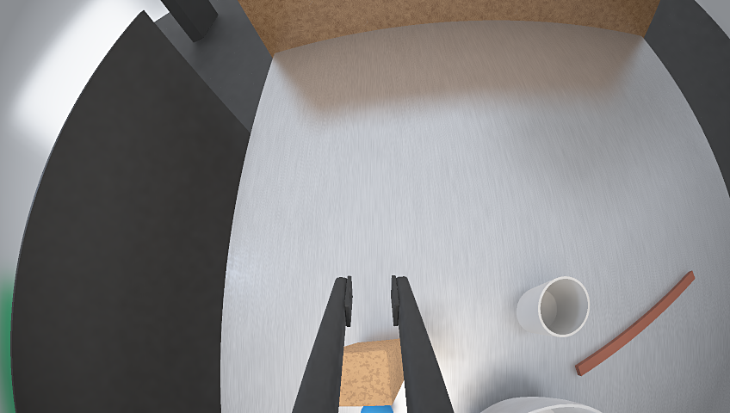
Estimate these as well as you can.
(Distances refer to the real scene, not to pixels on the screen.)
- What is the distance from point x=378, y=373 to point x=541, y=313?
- 9.2 inches
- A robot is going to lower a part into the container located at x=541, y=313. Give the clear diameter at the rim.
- 2.3 inches
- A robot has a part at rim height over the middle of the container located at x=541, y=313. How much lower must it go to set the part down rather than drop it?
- 3.2 inches
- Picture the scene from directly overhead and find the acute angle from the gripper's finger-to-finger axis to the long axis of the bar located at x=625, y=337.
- 18 degrees
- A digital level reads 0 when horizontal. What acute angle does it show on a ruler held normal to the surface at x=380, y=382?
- 90 degrees
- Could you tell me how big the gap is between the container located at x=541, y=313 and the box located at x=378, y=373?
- 5.7 inches
